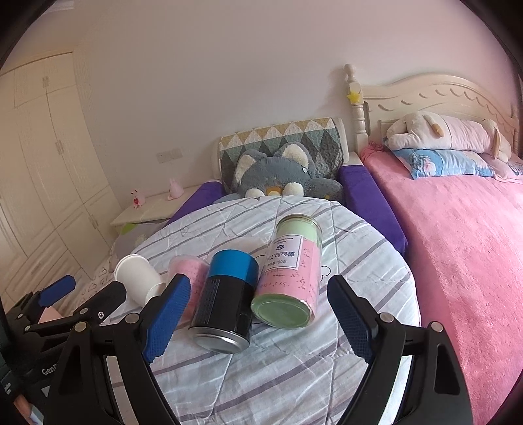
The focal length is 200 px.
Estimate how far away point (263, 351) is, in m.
0.183
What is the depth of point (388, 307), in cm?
18.0
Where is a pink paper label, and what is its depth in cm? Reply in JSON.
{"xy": [298, 282], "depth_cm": 18.2}
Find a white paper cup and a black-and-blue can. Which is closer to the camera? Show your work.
White paper cup: pixel (142, 282), depth ≈ 24.4 cm
Black-and-blue can: pixel (220, 325), depth ≈ 16.6 cm
Depths: 16.6 < 24.4
Closer: black-and-blue can
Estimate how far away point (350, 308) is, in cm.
8.0
